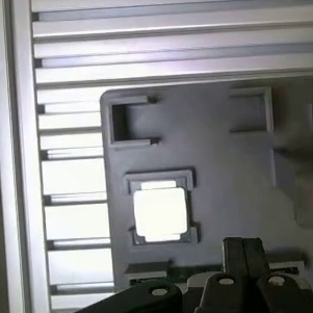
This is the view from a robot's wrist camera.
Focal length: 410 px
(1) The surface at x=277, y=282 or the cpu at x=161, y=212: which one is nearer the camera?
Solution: the surface at x=277, y=282
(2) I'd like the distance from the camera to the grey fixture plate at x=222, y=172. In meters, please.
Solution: 0.343 m
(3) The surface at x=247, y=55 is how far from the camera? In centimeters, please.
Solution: 33.7 cm
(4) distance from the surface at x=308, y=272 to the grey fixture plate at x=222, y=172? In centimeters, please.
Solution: 11.3 cm
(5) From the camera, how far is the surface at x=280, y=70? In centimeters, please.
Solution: 33.4 cm
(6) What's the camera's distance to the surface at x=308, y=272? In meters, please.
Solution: 0.343 m
